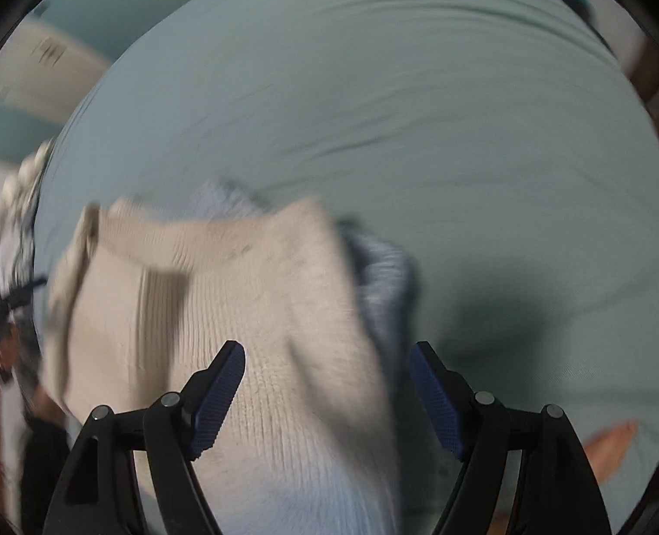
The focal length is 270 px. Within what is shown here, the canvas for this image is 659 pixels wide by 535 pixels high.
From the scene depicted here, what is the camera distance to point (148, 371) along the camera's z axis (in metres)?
0.253

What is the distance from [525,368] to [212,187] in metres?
0.321

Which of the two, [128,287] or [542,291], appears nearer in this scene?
[542,291]

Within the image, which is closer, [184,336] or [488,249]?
[488,249]

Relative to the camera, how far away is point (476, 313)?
16.6 cm

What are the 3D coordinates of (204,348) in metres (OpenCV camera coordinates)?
(-0.120, 0.078, 0.228)

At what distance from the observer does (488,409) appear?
6.2 cm

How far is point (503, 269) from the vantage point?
0.530 ft

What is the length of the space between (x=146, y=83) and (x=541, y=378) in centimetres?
75.6

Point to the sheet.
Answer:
(413, 111)

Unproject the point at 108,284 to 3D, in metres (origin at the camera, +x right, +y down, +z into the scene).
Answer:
(-0.330, 0.023, 0.296)

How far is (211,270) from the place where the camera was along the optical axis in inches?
9.32

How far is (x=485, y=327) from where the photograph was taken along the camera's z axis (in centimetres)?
16.3

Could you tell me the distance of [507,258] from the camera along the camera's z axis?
0.528 feet

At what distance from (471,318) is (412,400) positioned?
0.251ft

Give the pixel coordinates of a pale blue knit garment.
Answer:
(382,276)

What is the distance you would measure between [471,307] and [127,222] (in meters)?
0.412

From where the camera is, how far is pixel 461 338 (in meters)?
0.169
